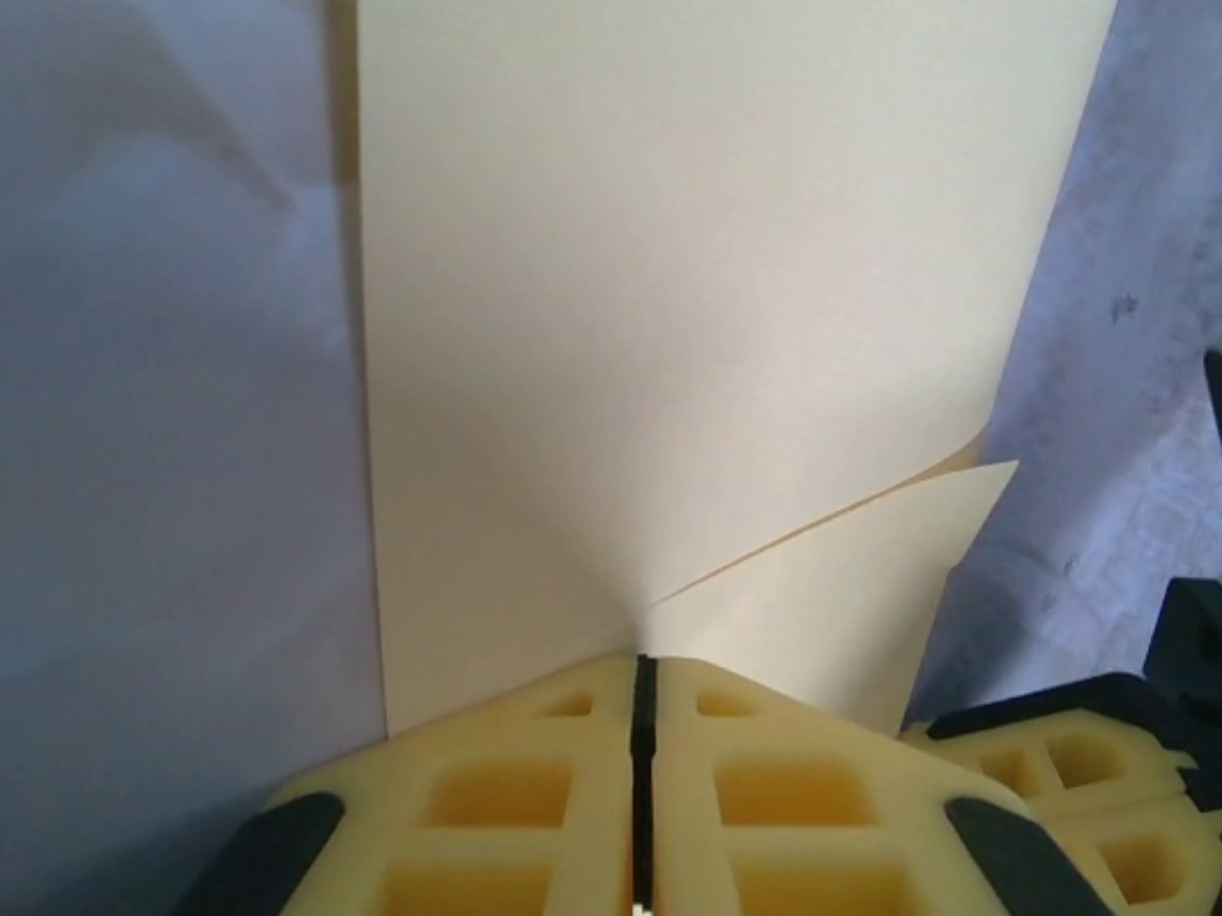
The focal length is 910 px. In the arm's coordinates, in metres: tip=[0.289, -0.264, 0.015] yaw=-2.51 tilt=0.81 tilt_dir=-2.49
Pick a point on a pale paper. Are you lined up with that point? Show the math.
Pale paper: pixel (726, 81)
Going straight down, the gripper lands at: (628, 691)
Offset right in the image ≈ 0.010 m
Offset up in the image ≈ 0.061 m
Image right, in the arm's axes = (cos(yaw), sin(yaw)) = (cos(-2.51), sin(-2.51)) = (-0.807, -0.590)
Image up, in the arm's axes = (-sin(yaw), cos(yaw)) = (0.590, -0.807)
Move = offset right × image right + offset up × image up = 0.010 × (-0.807, -0.590) + 0.061 × (0.590, -0.807) = (0.028, -0.055) m
Goal = tip + move = (0.289, -0.264) + (0.028, -0.055) = (0.317, -0.319) m
Distance to move = √(0.028² + (-0.055)²) = 0.062 m
Lined up (within 0.02 m)? 0.062 ≥ 0.02, so no
